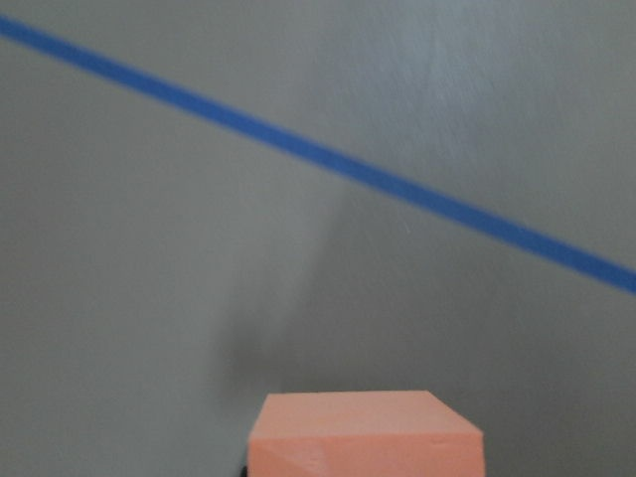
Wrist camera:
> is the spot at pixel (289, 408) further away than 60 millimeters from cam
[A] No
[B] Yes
[B]
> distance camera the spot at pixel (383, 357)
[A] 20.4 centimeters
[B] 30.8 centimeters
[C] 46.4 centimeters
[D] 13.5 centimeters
[A]
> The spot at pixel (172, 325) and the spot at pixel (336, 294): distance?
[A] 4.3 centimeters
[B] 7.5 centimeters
[B]
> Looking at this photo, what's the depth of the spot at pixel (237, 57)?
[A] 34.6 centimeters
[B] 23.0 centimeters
[B]
